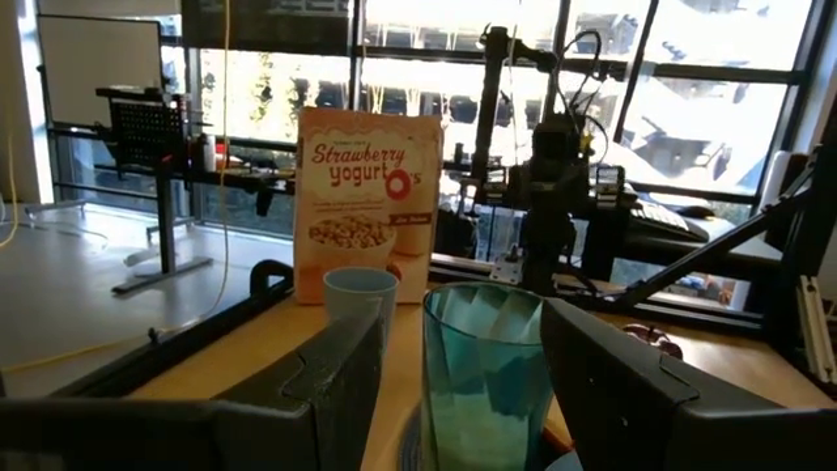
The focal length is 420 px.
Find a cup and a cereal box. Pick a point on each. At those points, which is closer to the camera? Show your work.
Cup: at (358, 280), depth ≈ 46.4 cm
Cereal box: at (368, 155), depth ≈ 58.4 cm
Comparison: 46.4 < 58.4
Answer: cup
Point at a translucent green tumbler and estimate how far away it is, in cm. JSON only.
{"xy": [487, 394], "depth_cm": 21.7}
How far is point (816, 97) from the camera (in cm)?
266.4
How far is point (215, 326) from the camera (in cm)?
49.5
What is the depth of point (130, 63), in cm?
329.8
